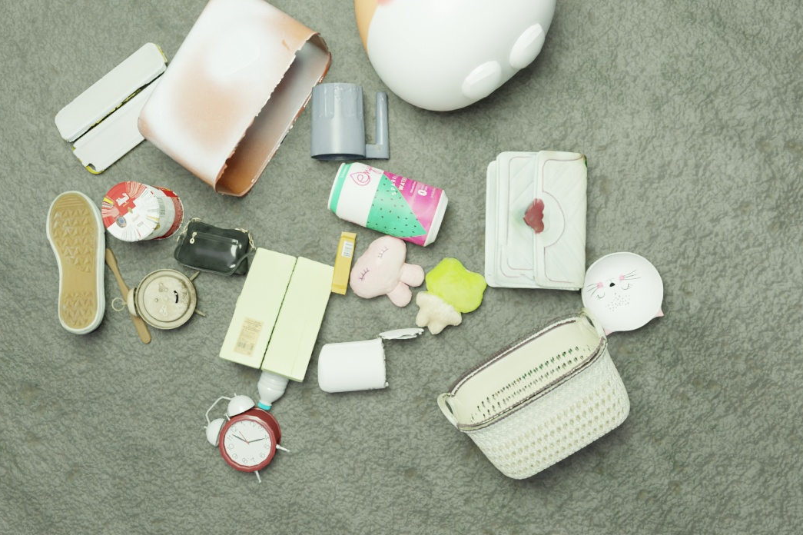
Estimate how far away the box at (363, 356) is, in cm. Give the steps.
Endpoints: (319, 354), (423, 332)
Physical size ≈ 16.2 cm
Size in the image = √((423 - 319)² + (354 - 332)²) = 106 px
Focal length ≈ 710 px
Depth = focal length × physical size / size in the image = 710 × 16.2 / 106 = 108.5 cm
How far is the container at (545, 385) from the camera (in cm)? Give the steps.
Endpoints: (450, 423), (604, 335)
Physical size ≈ 25.5 cm
Size in the image = √((604 - 450)² + (423 - 335)²) = 177 px
Depth = focal length × physical size / size in the image = 710 × 25.5 / 177 = 102.3 cm
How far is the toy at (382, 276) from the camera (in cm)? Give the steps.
Endpoints: (400, 239), (360, 297)
Physical size ≈ 10.8 cm
Size in the image = √((400 - 360)² + (297 - 239)²) = 70 px
Depth = focal length × physical size / size in the image = 710 × 10.8 / 70 = 109.5 cm
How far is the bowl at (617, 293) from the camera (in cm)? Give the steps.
Endpoints: (622, 251), (622, 331)
Physical size ≈ 11.9 cm
Size in the image = 331 - 251 = 80 px
Depth = focal length × physical size / size in the image = 710 × 11.9 / 80 = 105.6 cm
